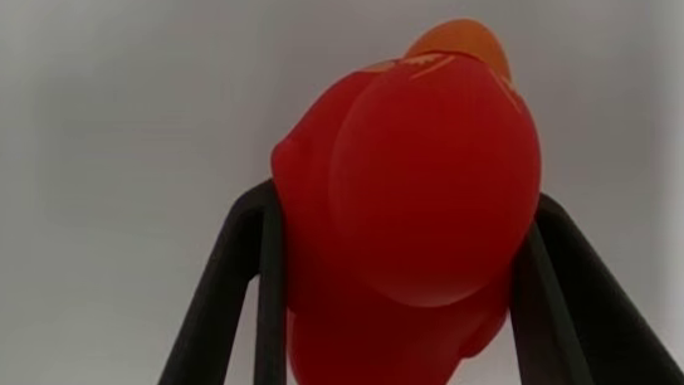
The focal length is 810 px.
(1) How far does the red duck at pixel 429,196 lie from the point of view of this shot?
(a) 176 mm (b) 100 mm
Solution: b
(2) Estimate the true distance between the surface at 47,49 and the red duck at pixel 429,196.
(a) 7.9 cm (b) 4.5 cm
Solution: a
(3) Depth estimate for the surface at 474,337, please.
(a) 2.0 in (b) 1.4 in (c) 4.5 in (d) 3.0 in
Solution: c
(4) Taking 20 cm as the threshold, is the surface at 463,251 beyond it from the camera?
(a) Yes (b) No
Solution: b
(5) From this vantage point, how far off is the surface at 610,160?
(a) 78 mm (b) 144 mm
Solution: b
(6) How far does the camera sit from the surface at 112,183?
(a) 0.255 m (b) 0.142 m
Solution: b
